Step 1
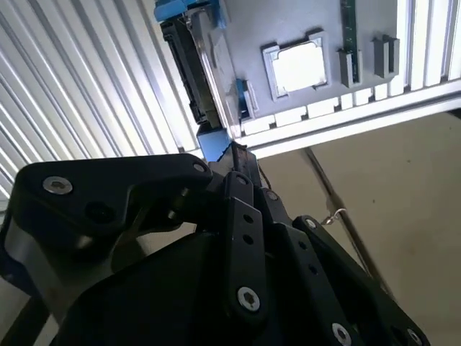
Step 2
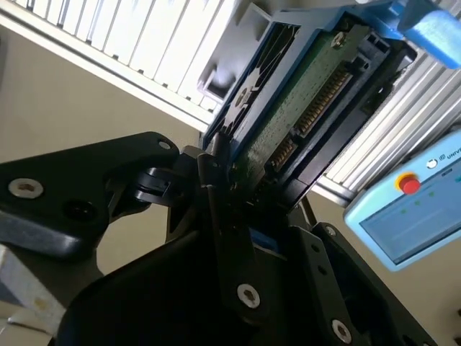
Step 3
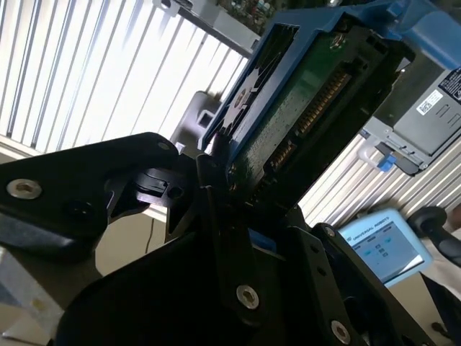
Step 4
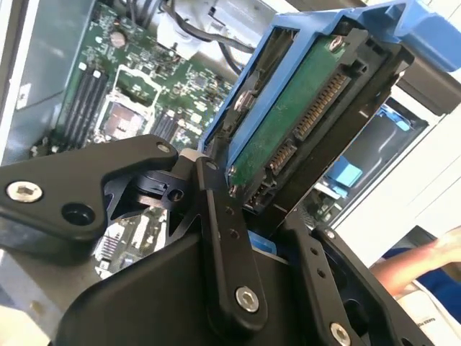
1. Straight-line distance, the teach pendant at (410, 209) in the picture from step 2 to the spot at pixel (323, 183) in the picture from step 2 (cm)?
It's about 17 cm.
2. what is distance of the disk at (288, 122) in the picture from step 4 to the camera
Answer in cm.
The depth is 11 cm.
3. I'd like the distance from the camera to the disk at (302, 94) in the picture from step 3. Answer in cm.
I'd say 10 cm.
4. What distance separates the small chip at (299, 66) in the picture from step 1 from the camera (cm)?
It's 29 cm away.
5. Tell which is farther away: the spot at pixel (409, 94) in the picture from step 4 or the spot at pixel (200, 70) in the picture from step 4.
The spot at pixel (200, 70) in the picture from step 4, it's more distant.
